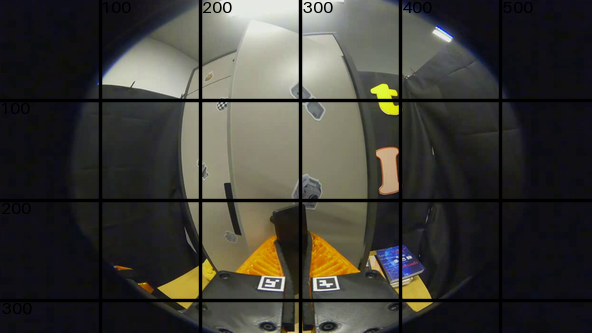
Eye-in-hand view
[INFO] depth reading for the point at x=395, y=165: 29.5 inches
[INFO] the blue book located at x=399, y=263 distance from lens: 16.0 inches
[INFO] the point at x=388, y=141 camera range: 29.8 inches
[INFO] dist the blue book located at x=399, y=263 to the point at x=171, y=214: 53.6 inches
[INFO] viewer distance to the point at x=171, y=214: 29.4 inches
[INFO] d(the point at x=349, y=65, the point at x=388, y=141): 25.9 inches
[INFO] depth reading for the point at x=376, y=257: 20.5 inches
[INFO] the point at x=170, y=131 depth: 34.1 inches
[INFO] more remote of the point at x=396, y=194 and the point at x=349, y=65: The point at x=396, y=194
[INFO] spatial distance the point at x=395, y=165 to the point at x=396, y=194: 7.7 inches
